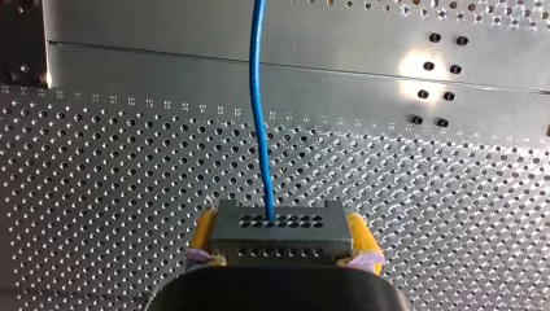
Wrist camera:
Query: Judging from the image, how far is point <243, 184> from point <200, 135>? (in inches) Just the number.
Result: 3.1
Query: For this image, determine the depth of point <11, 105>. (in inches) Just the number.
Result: 17.5
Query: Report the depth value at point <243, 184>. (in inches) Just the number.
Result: 18.8
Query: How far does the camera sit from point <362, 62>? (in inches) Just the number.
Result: 17.1
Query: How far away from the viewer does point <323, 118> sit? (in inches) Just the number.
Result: 17.9
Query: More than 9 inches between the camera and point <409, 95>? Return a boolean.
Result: true
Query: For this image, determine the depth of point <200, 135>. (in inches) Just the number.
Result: 18.0
